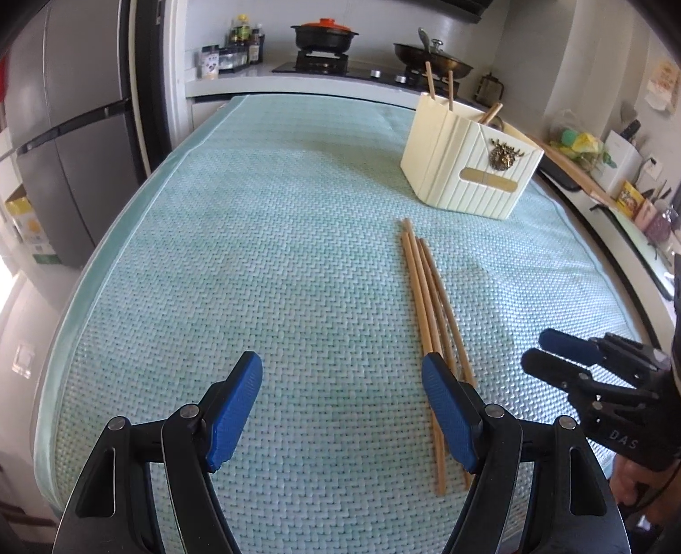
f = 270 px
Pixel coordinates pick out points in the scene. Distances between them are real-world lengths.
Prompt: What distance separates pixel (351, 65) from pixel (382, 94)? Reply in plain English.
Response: Pixel (382, 94) lies at a distance from pixel (351, 65) of about 55.9 cm.

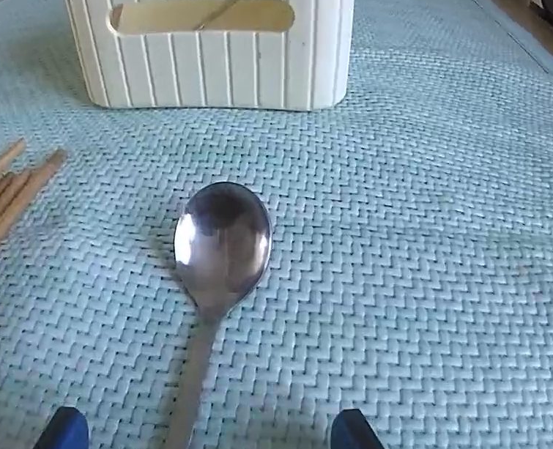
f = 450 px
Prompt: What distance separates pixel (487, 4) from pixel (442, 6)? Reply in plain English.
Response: Pixel (442, 6) lies at a distance from pixel (487, 4) of about 11.4 cm.

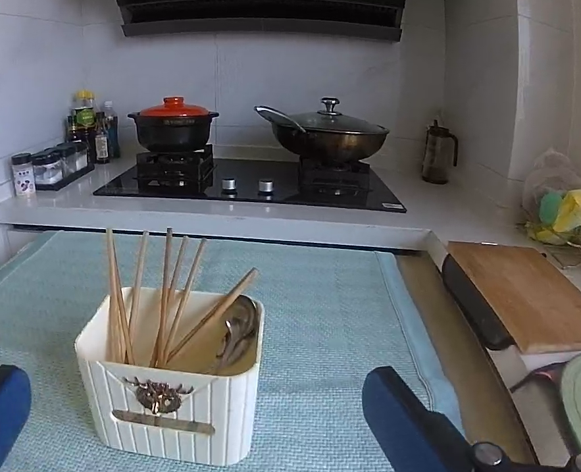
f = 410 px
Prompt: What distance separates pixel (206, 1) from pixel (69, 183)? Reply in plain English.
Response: Pixel (69, 183) lies at a distance from pixel (206, 1) of about 68.0 cm.

